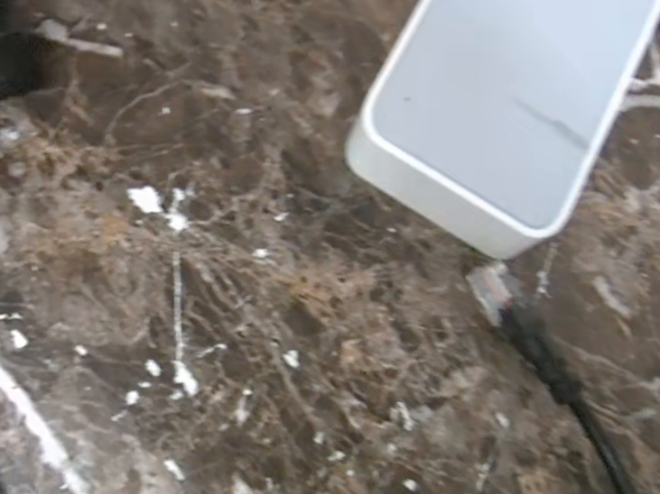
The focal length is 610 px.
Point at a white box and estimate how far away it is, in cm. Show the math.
Pixel: (494, 98)
Edges: (410, 17), (609, 129)
Size in the image = sqrt((609 - 410)^2 + (129 - 17)^2) = 228 px
True size: about 7.1 cm
Distance = focal length * true size / size in the image = 610 * 7.1 / 228 = 19.0 cm
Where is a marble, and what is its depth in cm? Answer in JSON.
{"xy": [283, 459], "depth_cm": 18.7}
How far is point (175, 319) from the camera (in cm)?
19.1
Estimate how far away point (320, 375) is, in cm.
19.2
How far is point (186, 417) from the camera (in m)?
0.19
